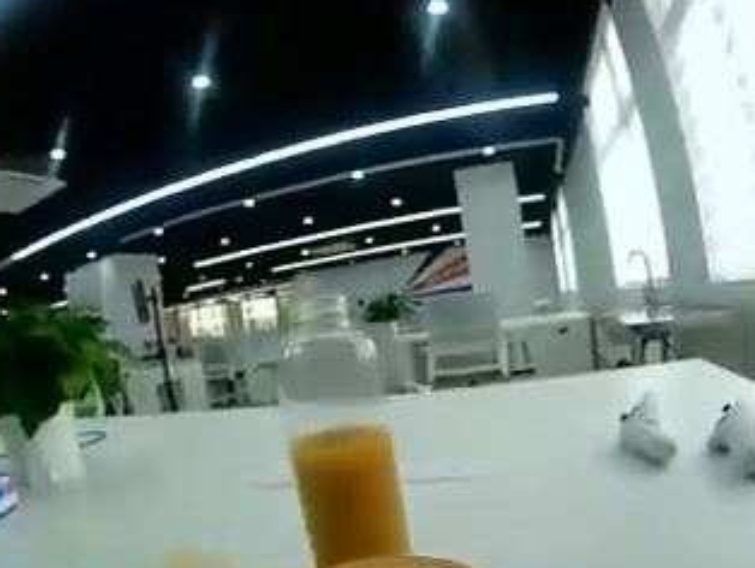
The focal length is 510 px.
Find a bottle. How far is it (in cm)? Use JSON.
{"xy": [328, 371], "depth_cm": 28.8}
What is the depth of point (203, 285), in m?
4.938
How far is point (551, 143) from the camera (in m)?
4.777
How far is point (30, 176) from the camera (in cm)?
290.8
